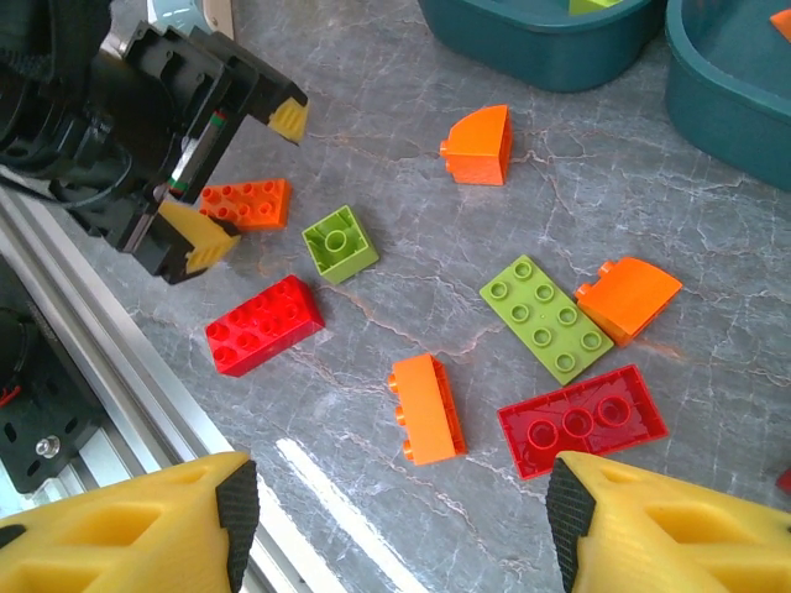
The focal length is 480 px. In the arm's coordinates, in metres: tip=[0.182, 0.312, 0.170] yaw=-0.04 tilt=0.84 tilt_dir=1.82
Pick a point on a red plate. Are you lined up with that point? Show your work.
Red plate: at (581, 420)
Spot straight below the gripper: (500, 468)
Gap right in the image ≈ 0.039 m
Gap up in the image ≈ 0.021 m
Image right, in the arm's axes = (cos(yaw), sin(yaw)) = (cos(-0.04), sin(-0.04)) = (0.999, -0.040)
Image up, in the arm's axes = (-sin(yaw), cos(yaw)) = (0.040, 0.999)
Move = gap right * image right + gap up * image up = 0.039 * (0.999, -0.040) + 0.021 * (0.040, 0.999) = (0.040, 0.019) m
New position = tip + move = (0.182, 0.312) + (0.040, 0.019) = (0.222, 0.331) m
Length of the move = sqrt(0.040^2 + 0.019^2) = 0.044 m
Lined up (within 0.02 m)? 0.044 >= 0.02, so no
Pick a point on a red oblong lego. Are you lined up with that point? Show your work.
Red oblong lego: at (263, 324)
Spot straight below the gripper: (500, 468)
Gap right in the image ≈ -0.124 m
Gap up in the image ≈ 0.077 m
Image right, in the arm's axes = (cos(yaw), sin(yaw)) = (cos(-0.04), sin(-0.04)) = (0.999, -0.040)
Image up, in the arm's axes = (-sin(yaw), cos(yaw)) = (0.040, 0.999)
Move = gap right * image right + gap up * image up = -0.124 * (0.999, -0.040) + 0.077 * (0.040, 0.999) = (-0.121, 0.082) m
New position = tip + move = (0.182, 0.312) + (-0.121, 0.082) = (0.061, 0.394) m
Length of the move = sqrt((-0.121)^2 + 0.082^2) = 0.146 m
Lined up (within 0.02 m)? 0.146 >= 0.02, so no
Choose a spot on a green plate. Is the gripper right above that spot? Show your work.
Green plate: at (544, 318)
Spot straight below the gripper: (500, 468)
Gap right in the image ≈ 0.027 m
Gap up in the image ≈ 0.070 m
Image right, in the arm's axes = (cos(yaw), sin(yaw)) = (cos(-0.04), sin(-0.04)) = (0.999, -0.040)
Image up, in the arm's axes = (-sin(yaw), cos(yaw)) = (0.040, 0.999)
Move = gap right * image right + gap up * image up = 0.027 * (0.999, -0.040) + 0.070 * (0.040, 0.999) = (0.030, 0.069) m
New position = tip + move = (0.182, 0.312) + (0.030, 0.069) = (0.212, 0.381) m
Length of the move = sqrt(0.030^2 + 0.069^2) = 0.075 m
Lined up (within 0.02 m)? 0.075 >= 0.02, so no
